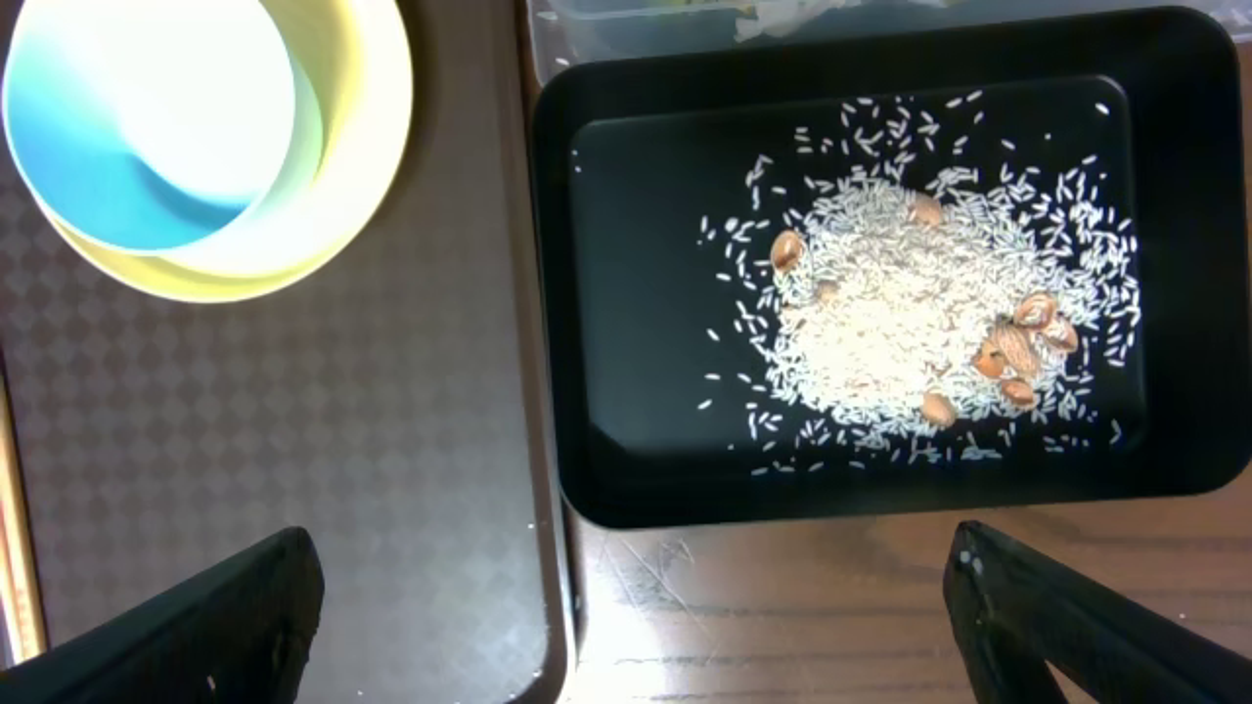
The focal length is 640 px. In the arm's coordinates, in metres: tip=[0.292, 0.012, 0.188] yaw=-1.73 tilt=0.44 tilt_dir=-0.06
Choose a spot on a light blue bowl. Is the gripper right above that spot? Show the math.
Light blue bowl: pixel (149, 124)
Going straight down, the gripper lands at: (642, 430)
Gap right in the image ≈ -0.232 m
Gap up in the image ≈ 0.141 m
Image right, in the arm's axes = (cos(yaw), sin(yaw)) = (cos(-1.73), sin(-1.73)) = (-0.159, -0.987)
Image up, in the arm's axes = (-sin(yaw), cos(yaw)) = (0.987, -0.159)
Move = gap right × image right + gap up × image up = -0.232 × (-0.159, -0.987) + 0.141 × (0.987, -0.159) = (0.176, 0.207) m
New position = tip + move = (0.292, 0.012) + (0.176, 0.207) = (0.468, 0.219) m
Length of the move = √(0.176² + 0.207²) = 0.272 m
Lined up (within 0.02 m)? 0.272 ≥ 0.02, so no
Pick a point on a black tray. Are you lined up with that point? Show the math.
Black tray: pixel (658, 126)
Going straight down, the gripper lands at: (642, 430)
Gap right in the image ≈ 0.006 m
Gap up in the image ≈ 0.139 m
Image right, in the arm's axes = (cos(yaw), sin(yaw)) = (cos(-1.73), sin(-1.73)) = (-0.159, -0.987)
Image up, in the arm's axes = (-sin(yaw), cos(yaw)) = (0.987, -0.159)
Move = gap right × image right + gap up × image up = 0.006 × (-0.159, -0.987) + 0.139 × (0.987, -0.159) = (0.136, -0.028) m
New position = tip + move = (0.292, 0.012) + (0.136, -0.028) = (0.428, -0.016) m
Length of the move = √(0.136² + (-0.028)²) = 0.139 m
Lined up (within 0.02 m)? 0.139 ≥ 0.02, so no
